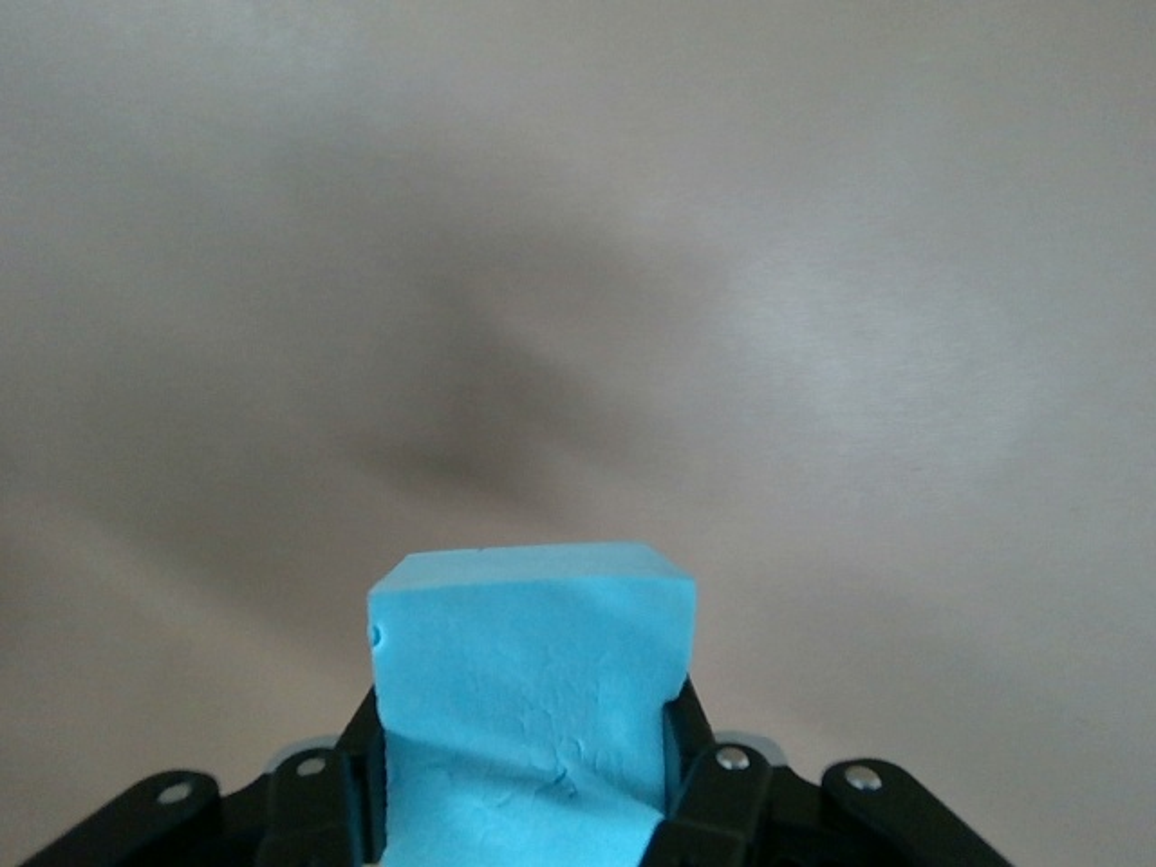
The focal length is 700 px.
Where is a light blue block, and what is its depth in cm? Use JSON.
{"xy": [531, 663], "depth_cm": 12.7}
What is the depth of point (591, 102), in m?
0.311
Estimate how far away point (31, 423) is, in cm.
37.6
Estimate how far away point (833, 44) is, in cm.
29.5
